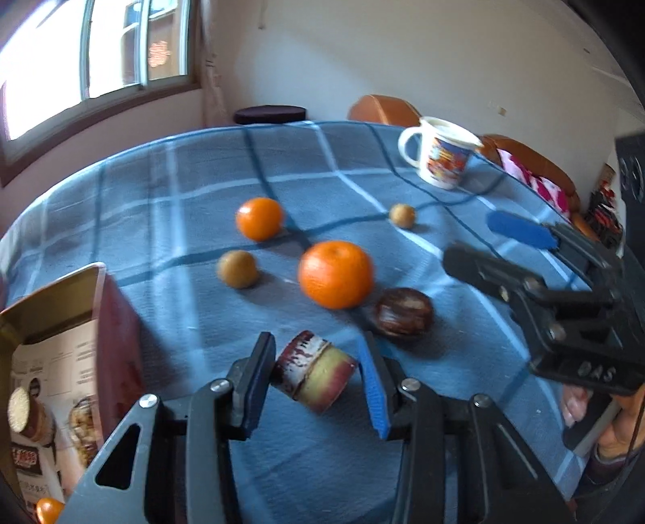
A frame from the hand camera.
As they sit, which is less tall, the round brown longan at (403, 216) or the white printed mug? The round brown longan.
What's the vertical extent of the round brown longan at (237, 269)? ~20 millimeters.
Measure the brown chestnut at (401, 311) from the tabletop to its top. ~22 millimeters.
